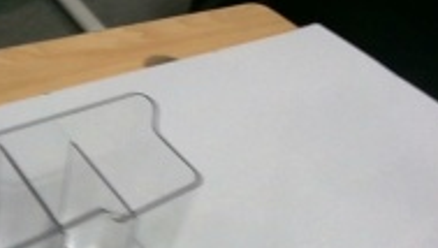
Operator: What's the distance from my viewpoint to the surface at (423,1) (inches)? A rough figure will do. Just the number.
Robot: 47
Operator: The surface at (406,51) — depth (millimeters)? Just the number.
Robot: 1241
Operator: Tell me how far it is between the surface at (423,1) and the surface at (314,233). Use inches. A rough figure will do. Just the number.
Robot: 38
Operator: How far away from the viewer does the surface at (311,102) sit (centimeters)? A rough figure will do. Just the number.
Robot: 52
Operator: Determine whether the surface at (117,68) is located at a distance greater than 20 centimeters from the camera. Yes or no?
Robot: yes
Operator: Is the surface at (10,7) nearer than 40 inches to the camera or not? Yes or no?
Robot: no
